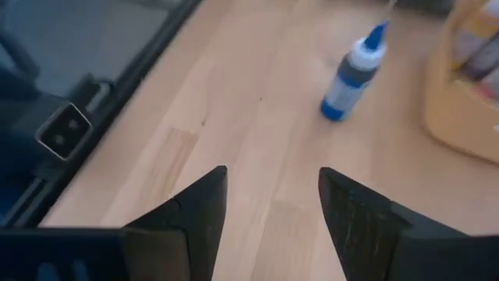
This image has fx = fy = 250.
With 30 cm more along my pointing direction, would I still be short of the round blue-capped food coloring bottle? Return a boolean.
False
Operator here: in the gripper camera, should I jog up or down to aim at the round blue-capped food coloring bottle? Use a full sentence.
It has to go up to point at the round blue-capped food coloring bottle.
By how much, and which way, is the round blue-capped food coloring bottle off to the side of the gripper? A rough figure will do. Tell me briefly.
Estimate: 9 cm right.
